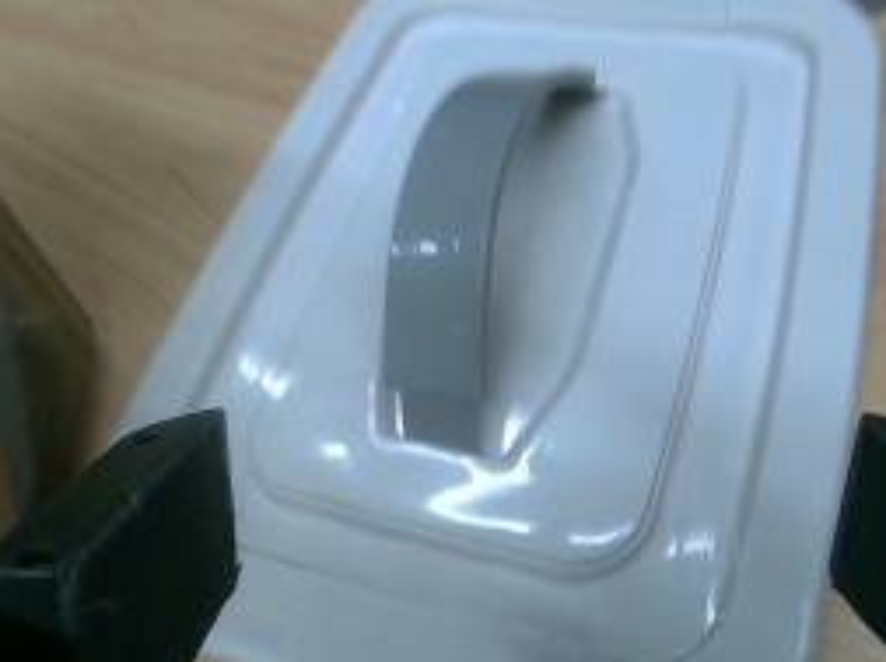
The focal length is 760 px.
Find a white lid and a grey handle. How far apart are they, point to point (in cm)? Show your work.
White lid: at (698, 404), depth ≈ 17.6 cm
Grey handle: at (471, 264), depth ≈ 16.2 cm
Difference in the image plane ≈ 6.0 cm
Depth difference = 17.6 - 16.2 = 1.4 cm
Total distance = √(difference in the image plane² + depth difference²) = √(6.0² + 1.4²) = 6.2 cm
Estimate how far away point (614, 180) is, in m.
0.21
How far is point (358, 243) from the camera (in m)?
0.21
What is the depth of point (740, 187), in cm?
20.4
